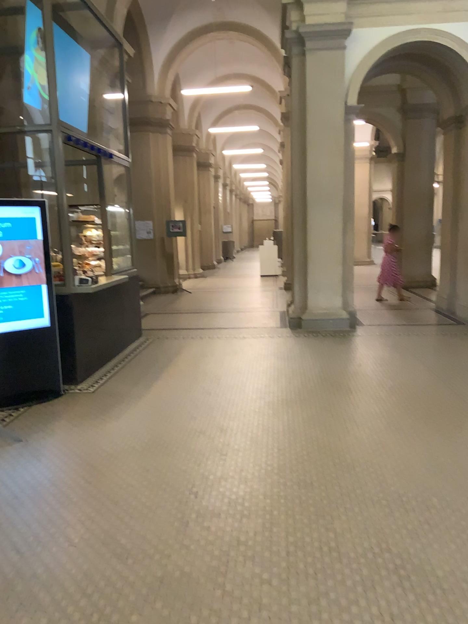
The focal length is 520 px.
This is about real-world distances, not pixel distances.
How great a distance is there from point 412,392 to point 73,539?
10.3 ft

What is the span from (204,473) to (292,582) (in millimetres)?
1124

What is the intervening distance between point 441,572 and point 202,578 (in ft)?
3.38

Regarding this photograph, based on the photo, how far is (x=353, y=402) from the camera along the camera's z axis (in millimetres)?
4418

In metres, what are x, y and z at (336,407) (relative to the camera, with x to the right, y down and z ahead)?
(0.84, 0.81, 4.32)

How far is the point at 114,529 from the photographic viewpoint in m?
2.64

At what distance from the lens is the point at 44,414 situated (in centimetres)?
439

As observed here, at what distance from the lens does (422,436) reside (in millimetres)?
3682

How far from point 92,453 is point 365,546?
1.95 meters

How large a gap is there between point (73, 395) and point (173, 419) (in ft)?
4.14

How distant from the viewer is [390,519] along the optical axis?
2658 millimetres

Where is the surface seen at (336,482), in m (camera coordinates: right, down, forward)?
(0.60, 1.01, 3.05)

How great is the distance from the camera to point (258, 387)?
16.1ft

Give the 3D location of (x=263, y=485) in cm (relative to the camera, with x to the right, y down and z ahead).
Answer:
(17, 103, 305)

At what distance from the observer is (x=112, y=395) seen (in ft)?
15.9

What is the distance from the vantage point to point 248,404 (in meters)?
4.47

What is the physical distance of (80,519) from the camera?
2742 mm
